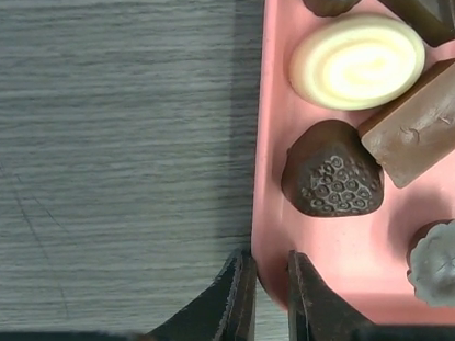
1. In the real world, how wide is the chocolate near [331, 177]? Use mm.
27 mm
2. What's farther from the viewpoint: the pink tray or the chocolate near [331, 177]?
The pink tray
